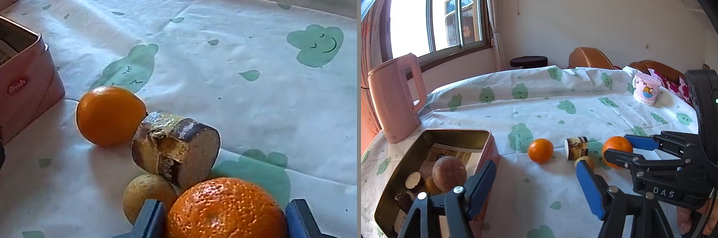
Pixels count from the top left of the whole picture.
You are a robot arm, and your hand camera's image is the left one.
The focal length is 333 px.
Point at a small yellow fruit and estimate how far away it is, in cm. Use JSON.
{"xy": [147, 188], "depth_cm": 13.8}
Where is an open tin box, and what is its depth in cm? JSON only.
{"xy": [24, 79], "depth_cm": 18.9}
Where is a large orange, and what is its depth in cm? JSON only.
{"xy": [226, 236], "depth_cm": 10.2}
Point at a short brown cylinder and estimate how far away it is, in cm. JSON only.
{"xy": [177, 148], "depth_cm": 14.4}
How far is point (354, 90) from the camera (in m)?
0.21
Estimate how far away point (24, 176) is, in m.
0.17
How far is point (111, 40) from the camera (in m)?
0.27
